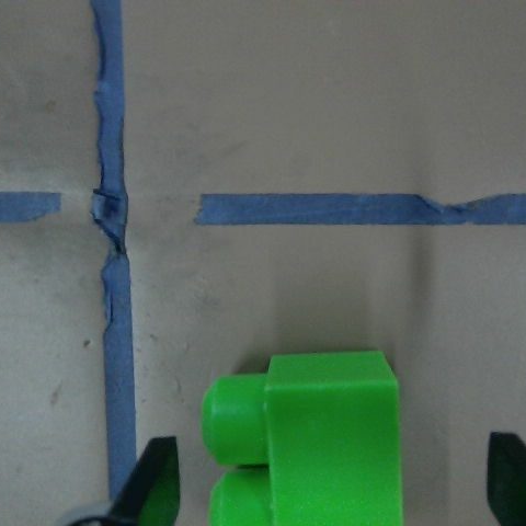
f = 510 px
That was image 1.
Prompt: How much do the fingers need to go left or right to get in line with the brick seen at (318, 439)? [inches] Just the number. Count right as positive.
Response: -0.2

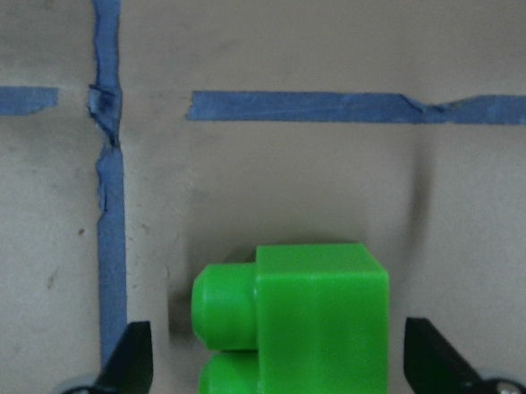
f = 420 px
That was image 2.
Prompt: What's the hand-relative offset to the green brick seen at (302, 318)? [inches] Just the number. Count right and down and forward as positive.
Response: (0.2, -0.9, -1.5)

